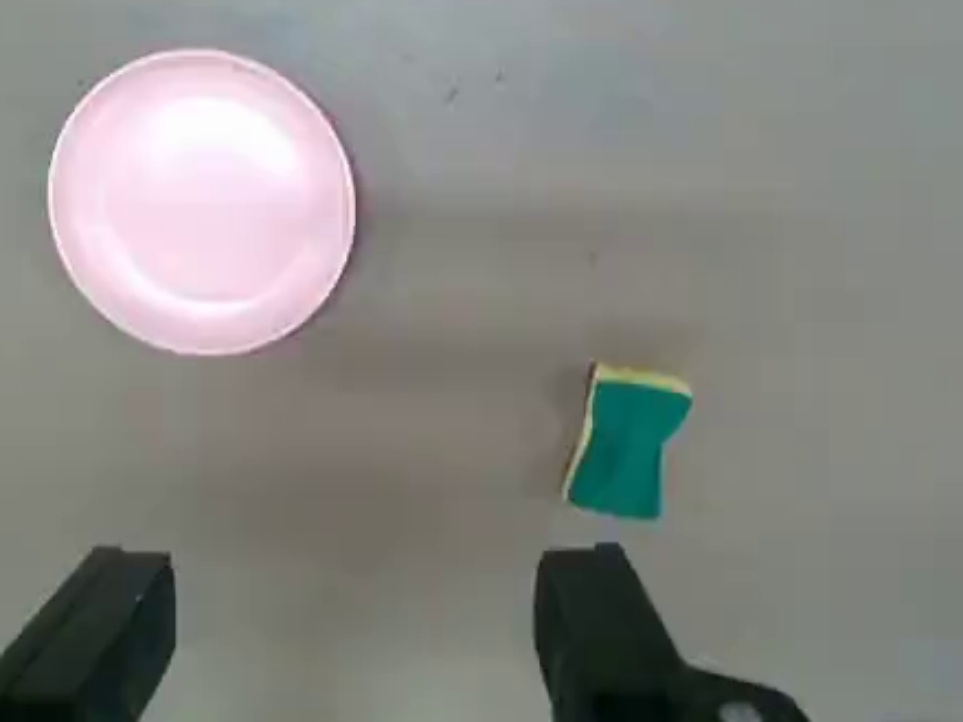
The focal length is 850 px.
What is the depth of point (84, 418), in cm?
61.3
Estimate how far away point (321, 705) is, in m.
0.68
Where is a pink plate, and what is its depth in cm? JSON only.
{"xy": [202, 200], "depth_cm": 57.0}
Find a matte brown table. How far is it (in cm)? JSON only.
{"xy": [694, 27], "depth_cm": 54.7}
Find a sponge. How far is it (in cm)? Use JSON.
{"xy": [628, 446], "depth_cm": 59.1}
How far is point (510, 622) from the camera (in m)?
0.66
